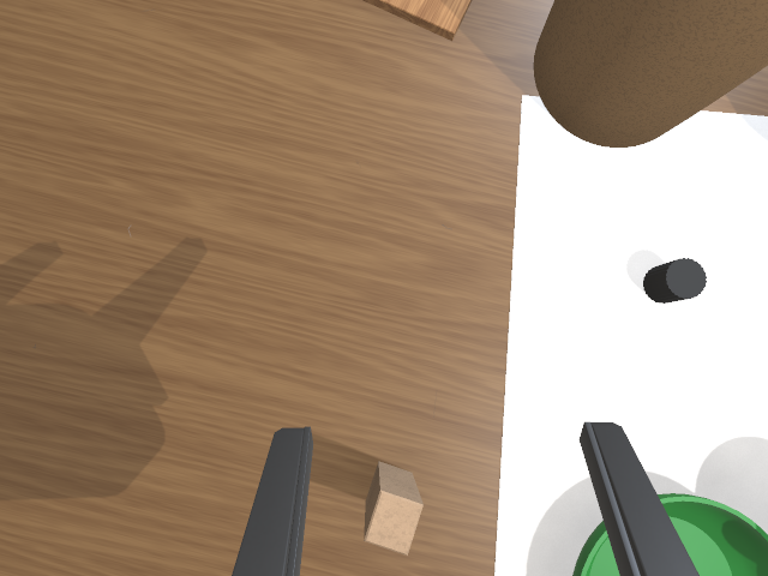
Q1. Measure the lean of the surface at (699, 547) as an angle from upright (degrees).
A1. 90°.

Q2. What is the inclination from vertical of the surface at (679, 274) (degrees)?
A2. 90°.

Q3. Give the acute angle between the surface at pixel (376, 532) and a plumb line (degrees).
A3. 89°.

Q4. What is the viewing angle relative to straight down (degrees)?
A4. 7°.

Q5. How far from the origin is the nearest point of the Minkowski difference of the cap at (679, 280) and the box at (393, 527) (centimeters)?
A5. 16.5 cm.

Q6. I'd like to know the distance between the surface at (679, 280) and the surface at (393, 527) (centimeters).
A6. 19.4 cm.

